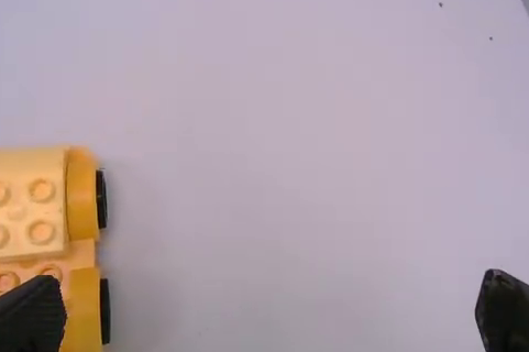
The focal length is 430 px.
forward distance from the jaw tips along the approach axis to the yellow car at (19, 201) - 67 mm
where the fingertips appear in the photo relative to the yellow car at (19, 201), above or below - Below
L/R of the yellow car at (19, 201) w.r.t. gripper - Left
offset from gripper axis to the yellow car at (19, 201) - Left 96 mm, down 21 mm
